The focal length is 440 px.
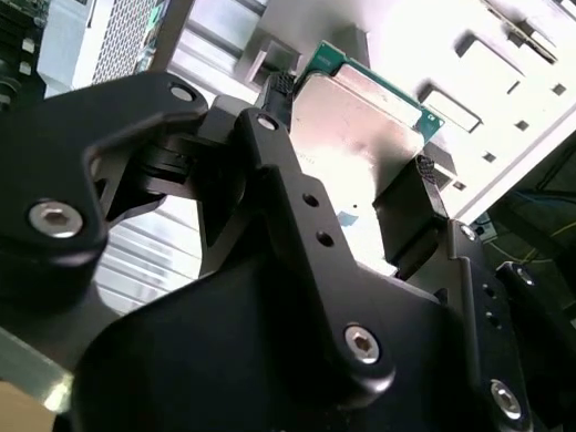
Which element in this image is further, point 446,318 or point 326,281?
point 446,318

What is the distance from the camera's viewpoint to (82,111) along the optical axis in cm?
8.7

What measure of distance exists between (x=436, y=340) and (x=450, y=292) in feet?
0.055

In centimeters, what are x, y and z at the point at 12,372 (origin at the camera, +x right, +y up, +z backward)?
(-4.0, -2.3, -6.4)

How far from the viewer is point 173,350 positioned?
0.205 feet

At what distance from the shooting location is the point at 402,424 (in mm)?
69

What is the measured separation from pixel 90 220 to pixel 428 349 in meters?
0.066

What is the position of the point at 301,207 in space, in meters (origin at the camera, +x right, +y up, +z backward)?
(0.003, 0.002, -0.089)

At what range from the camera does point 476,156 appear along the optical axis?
41.1cm

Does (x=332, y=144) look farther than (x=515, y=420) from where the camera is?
Yes

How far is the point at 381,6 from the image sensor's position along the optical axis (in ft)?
1.088

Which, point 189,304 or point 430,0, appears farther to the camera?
point 430,0

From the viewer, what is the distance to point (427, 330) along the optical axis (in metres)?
0.090

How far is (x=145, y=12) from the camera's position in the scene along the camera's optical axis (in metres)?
0.284

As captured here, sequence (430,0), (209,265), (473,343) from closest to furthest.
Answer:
1. (473,343)
2. (209,265)
3. (430,0)

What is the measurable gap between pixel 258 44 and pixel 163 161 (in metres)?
0.277

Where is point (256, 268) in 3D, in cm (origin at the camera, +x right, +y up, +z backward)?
(-0.6, -1.0, -8.3)

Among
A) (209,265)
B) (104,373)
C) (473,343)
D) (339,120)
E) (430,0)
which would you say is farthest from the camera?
(430,0)

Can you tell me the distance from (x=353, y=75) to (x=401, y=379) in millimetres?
102

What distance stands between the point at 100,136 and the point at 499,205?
4.838 feet

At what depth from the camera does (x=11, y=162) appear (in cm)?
7.0

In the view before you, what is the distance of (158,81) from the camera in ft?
0.358

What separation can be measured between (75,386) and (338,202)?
0.394ft
